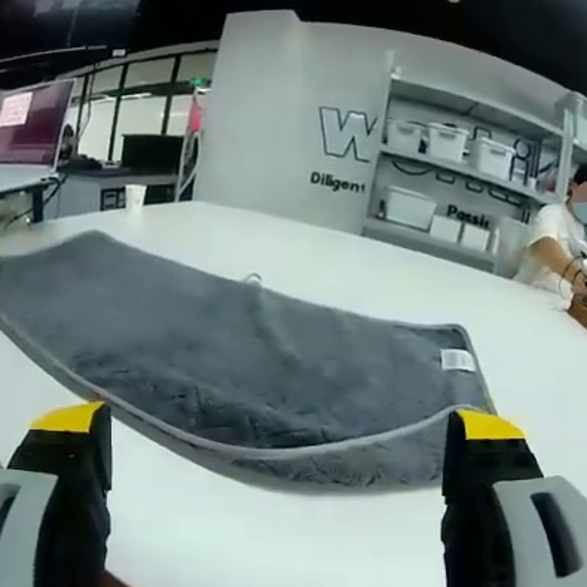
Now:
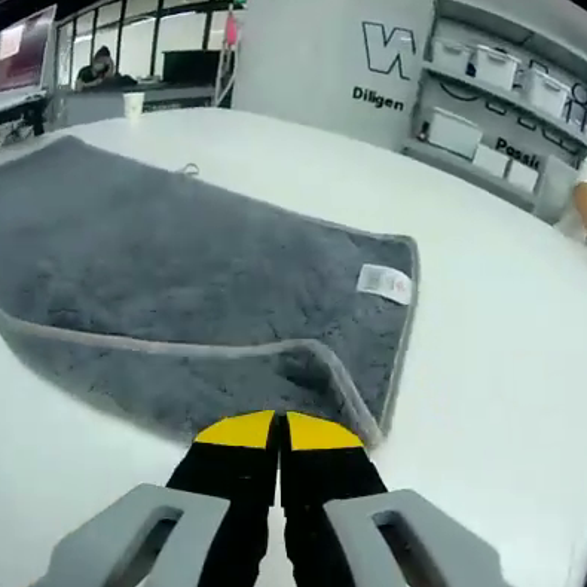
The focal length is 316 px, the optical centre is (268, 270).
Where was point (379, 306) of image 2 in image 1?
[463, 376]
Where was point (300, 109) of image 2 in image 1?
[260, 196]
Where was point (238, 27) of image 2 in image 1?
[202, 113]
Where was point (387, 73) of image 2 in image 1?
[342, 156]
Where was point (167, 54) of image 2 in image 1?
[126, 137]
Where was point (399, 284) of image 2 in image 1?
[467, 359]
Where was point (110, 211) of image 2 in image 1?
[225, 327]
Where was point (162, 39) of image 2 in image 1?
[122, 121]
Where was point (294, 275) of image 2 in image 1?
[408, 367]
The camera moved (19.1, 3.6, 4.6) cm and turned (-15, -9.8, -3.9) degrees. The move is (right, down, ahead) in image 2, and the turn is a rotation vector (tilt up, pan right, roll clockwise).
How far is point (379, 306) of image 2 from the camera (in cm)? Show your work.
Same point in image 1: (463, 376)
Lens distortion: too large to triangulate
Depth ≈ 25.0 cm
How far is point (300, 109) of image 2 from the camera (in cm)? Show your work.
Same point in image 1: (260, 196)
Lens distortion: too large to triangulate
Depth ≈ 265.2 cm
